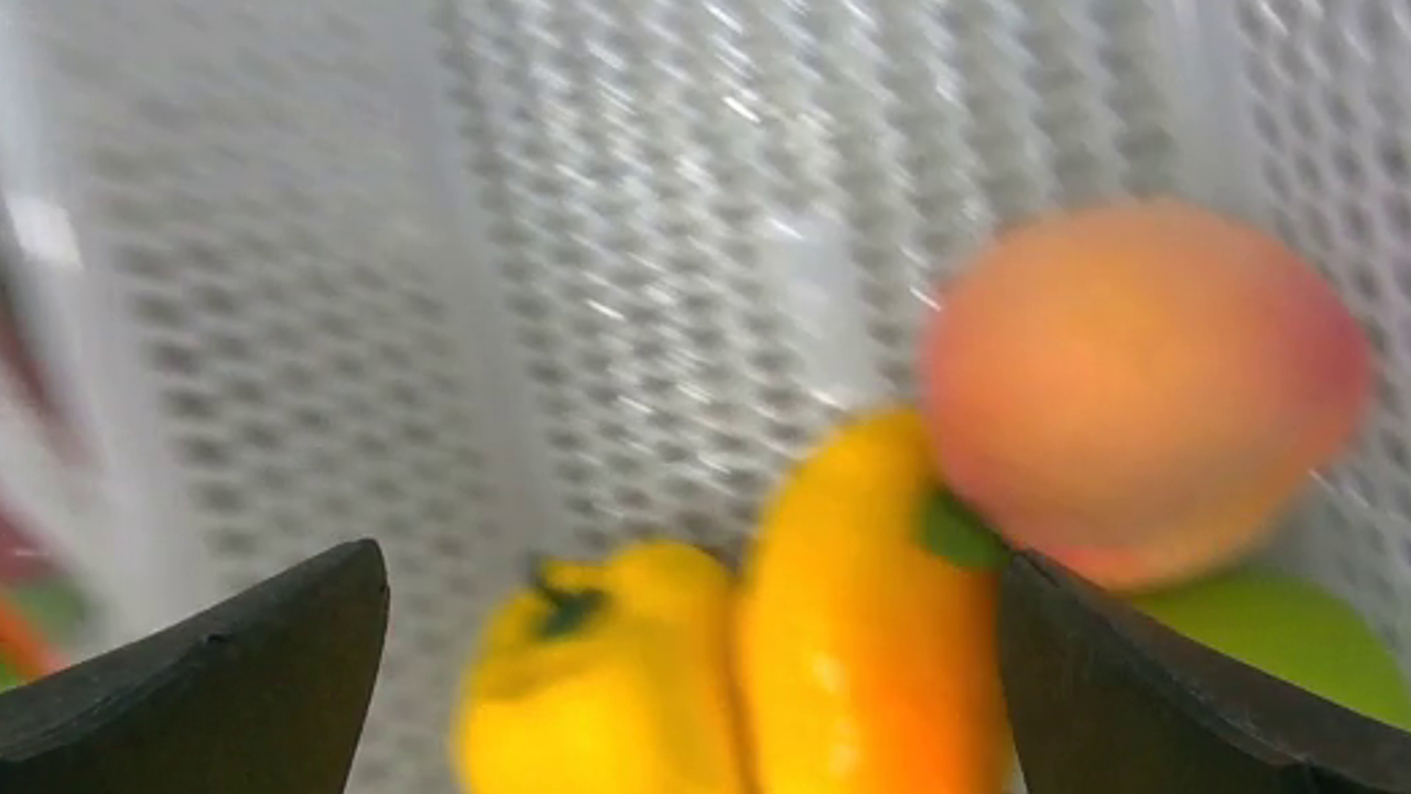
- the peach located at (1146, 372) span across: 7.2 cm
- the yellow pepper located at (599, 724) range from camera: 22.8 cm
